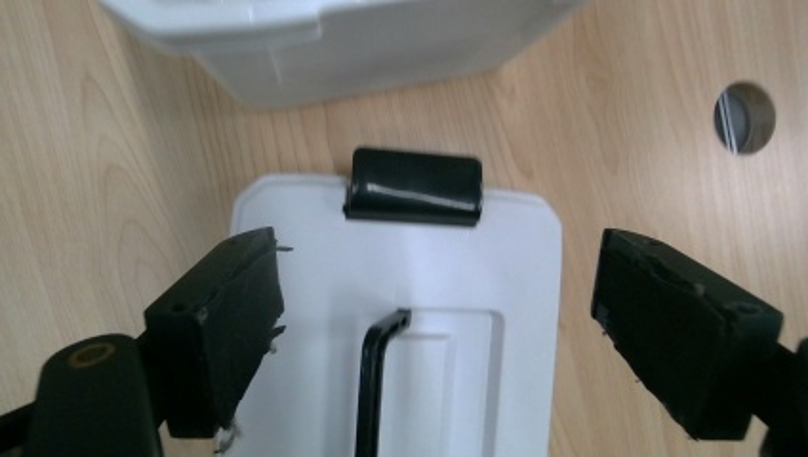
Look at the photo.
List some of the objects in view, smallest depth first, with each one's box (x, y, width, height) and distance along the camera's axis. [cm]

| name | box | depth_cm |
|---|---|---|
| white plastic container | [99, 0, 486, 107] | 15.9 |
| white plastic container | [219, 175, 343, 282] | 22.6 |

